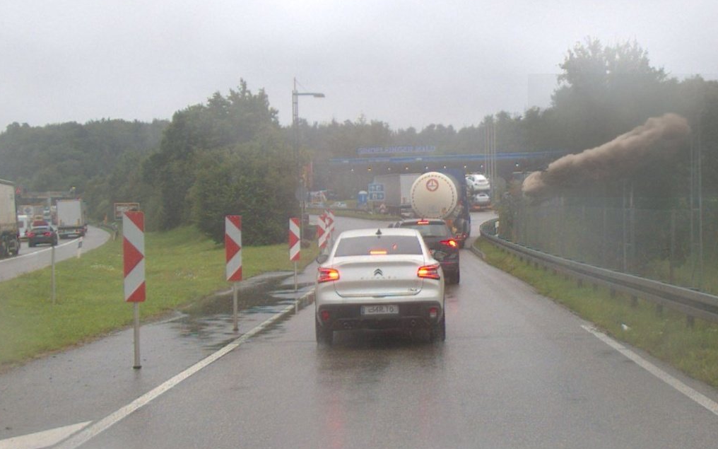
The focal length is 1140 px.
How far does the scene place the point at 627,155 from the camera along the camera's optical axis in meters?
33.6

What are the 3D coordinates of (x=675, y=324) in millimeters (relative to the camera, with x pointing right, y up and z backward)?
(4417, -1325, -15655)

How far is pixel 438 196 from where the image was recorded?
49682 millimetres

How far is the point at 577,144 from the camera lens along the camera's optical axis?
1325 inches

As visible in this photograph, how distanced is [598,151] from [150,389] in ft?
80.0

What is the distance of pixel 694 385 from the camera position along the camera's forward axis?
10819mm

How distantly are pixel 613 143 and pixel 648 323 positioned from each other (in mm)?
17738

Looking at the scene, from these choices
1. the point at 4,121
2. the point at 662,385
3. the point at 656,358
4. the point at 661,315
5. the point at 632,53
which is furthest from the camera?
the point at 632,53

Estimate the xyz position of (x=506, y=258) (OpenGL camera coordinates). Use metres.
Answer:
(5.10, -1.10, -39.10)

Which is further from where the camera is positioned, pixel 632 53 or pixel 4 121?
pixel 632 53

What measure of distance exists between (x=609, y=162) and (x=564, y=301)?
12.0m

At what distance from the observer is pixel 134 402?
34.9 feet

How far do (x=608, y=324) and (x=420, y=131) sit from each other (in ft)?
108

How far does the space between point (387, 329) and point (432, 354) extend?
64 centimetres

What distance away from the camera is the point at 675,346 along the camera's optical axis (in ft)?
45.3

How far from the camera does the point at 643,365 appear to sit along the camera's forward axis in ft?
41.1

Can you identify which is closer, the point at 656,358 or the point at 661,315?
the point at 656,358

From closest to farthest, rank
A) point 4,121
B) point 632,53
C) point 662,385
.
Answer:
point 4,121
point 662,385
point 632,53

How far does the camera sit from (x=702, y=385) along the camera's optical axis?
1084 centimetres

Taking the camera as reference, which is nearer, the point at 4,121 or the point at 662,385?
the point at 4,121

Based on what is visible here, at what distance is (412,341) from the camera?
1453cm

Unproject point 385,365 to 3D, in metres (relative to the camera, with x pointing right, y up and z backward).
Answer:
(0.34, -1.68, -14.28)

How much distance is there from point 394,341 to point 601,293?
29.1ft
